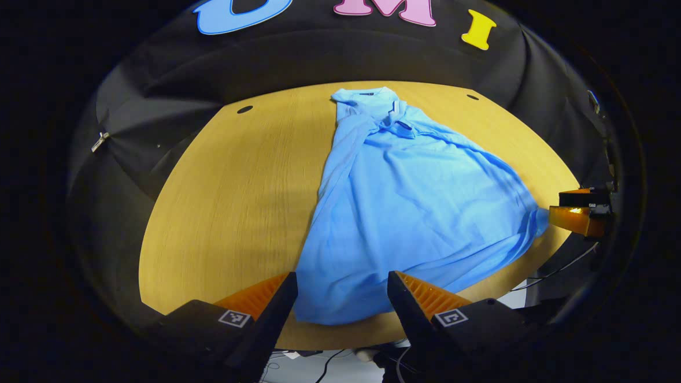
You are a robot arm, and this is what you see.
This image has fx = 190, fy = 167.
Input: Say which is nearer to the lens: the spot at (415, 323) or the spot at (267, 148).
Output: spot at (415, 323)
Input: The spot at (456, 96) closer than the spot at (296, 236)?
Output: no
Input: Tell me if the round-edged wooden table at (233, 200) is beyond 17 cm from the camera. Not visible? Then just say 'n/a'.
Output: yes
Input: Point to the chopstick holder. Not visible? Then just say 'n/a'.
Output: n/a
